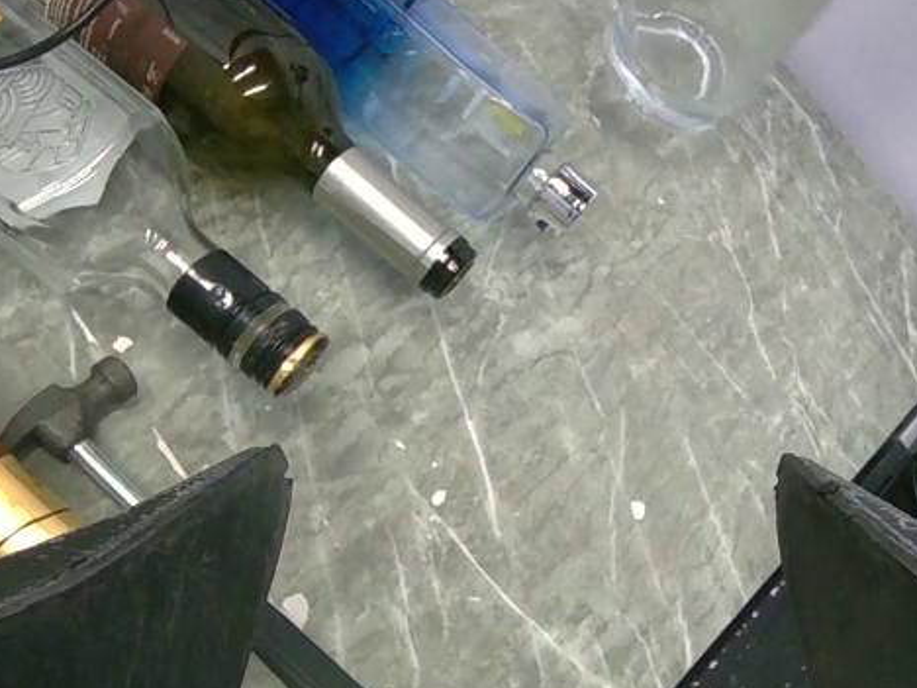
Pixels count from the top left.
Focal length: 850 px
Q: Would the black cap at (441, 279) have a bigger row number than the black handle in an image array where row 0 is the top?
A: No.
Q: Viewed upside down, would the black handle look higher in the photo than the black cap at (441, 279)?
A: Yes.
Q: Suppose the black handle and a cup placed at the exact middle of the image trade positions. Which way does the cup travel, left or right?
A: Left.
